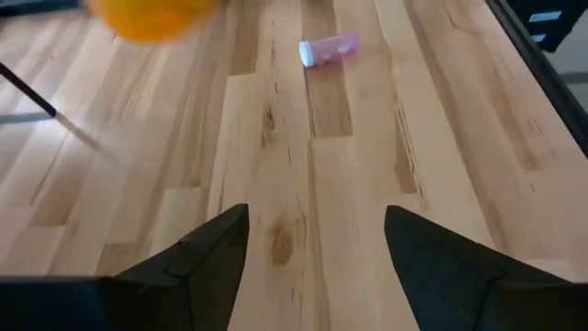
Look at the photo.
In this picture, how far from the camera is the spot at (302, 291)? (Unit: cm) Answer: 21.2 centimetres.
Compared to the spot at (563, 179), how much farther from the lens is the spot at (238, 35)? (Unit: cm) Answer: My estimate is 15.2 centimetres.
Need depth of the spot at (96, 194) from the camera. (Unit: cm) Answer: About 27.8 centimetres.
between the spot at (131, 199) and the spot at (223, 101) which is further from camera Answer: The spot at (223, 101) lies farther out.
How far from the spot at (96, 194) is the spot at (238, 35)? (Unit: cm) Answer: Around 25.0 centimetres.
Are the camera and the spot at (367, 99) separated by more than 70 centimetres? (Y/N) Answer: N
